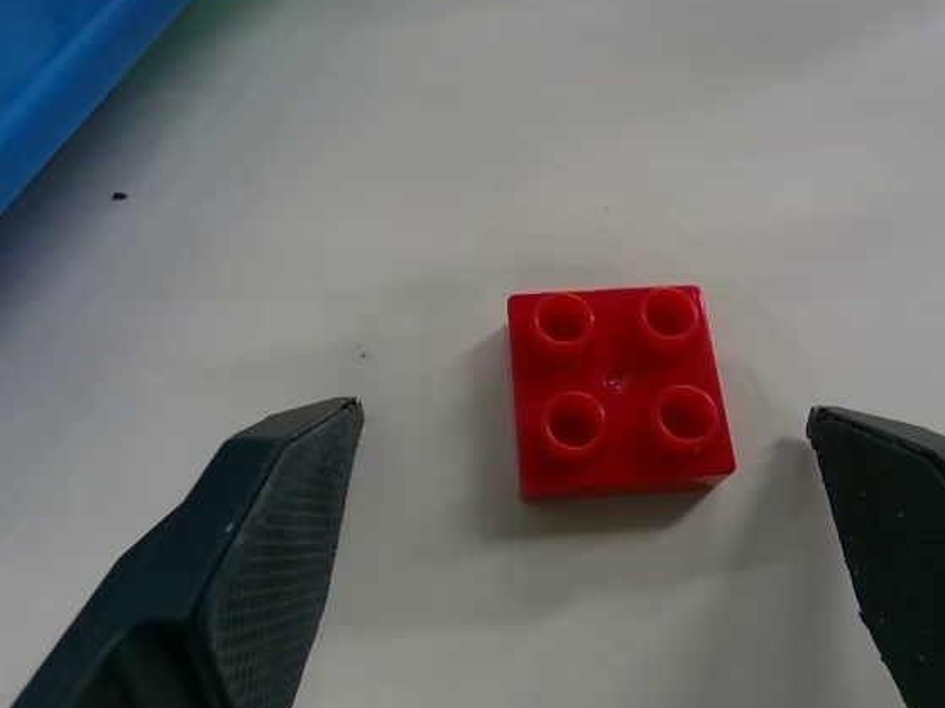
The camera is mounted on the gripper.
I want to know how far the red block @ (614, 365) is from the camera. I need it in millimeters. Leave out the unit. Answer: 107
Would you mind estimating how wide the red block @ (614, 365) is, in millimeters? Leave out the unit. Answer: 32
